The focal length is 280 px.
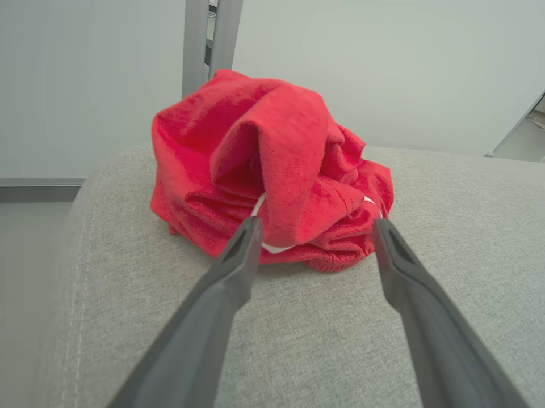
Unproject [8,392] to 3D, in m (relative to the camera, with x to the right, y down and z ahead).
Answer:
(-0.368, 0.262, 0.386)

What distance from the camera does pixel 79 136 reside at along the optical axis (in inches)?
21.83

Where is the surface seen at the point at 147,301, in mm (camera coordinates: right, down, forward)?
(-75, 60, 174)

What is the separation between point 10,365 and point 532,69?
1.298m

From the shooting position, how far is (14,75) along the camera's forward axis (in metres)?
0.466

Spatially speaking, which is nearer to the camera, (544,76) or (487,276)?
(487,276)

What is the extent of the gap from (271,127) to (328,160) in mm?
51

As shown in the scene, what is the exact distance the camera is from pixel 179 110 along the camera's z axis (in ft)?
0.576

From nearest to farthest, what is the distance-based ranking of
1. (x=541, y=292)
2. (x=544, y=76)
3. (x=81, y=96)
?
1. (x=541, y=292)
2. (x=81, y=96)
3. (x=544, y=76)

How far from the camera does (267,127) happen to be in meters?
0.122

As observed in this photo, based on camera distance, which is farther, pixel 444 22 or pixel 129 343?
pixel 444 22

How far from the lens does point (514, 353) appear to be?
15.1cm

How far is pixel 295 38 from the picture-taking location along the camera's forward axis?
20.70 inches

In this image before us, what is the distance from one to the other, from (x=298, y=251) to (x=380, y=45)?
22.55 inches

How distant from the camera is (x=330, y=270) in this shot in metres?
0.185

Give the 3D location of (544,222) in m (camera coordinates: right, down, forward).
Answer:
(0.358, 0.022, 0.314)

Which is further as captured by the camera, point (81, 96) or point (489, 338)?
point (81, 96)

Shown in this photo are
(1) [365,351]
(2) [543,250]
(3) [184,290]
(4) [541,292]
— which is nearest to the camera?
(1) [365,351]

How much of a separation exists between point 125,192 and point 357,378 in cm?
22.3

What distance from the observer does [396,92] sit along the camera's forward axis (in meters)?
0.648

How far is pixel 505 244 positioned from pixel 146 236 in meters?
0.331

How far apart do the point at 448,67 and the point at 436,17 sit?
5.19 inches

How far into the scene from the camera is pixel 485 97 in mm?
720
